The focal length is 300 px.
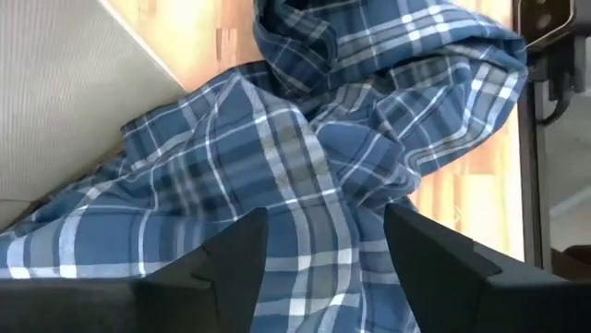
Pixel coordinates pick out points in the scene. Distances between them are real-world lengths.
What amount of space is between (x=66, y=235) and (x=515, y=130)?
316 millimetres

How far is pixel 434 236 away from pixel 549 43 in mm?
223

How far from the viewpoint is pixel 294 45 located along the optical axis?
0.205 m

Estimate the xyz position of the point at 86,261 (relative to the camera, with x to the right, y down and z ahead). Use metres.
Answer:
(-0.091, 0.040, 0.128)

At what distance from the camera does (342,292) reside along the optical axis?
0.439 feet

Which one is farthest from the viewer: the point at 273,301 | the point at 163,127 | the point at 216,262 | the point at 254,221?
the point at 163,127

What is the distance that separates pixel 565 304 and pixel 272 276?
0.352 feet

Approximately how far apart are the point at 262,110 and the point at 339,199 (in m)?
0.055

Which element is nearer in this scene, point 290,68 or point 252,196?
point 252,196

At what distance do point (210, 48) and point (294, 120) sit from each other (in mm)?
167

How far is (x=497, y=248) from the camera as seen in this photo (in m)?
0.246

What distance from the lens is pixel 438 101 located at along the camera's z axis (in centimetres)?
18.9

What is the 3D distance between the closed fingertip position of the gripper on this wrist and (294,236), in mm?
33

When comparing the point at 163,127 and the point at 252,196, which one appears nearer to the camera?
the point at 252,196

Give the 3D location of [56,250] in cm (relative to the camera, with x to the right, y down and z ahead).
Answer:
(-10.4, 3.5, 12.7)

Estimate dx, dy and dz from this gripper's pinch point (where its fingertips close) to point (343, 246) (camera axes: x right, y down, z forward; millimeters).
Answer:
(10, 16, 25)

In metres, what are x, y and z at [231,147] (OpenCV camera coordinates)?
(-0.032, -0.010, 0.144)

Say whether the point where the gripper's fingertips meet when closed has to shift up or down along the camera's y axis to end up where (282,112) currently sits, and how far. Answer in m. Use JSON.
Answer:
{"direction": "up", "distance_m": 0.045}

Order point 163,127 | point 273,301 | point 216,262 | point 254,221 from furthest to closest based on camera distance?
point 163,127, point 273,301, point 254,221, point 216,262

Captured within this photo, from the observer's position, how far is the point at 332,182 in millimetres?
135

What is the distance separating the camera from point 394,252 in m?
0.097

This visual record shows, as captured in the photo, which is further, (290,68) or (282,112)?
(290,68)

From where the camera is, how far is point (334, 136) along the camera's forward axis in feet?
0.539

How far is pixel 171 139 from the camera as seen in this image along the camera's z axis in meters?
0.196

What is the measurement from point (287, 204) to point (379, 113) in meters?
0.090

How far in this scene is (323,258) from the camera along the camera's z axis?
135mm

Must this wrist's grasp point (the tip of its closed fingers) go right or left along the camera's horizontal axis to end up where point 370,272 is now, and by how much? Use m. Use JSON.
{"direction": "right", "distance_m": 0.030}
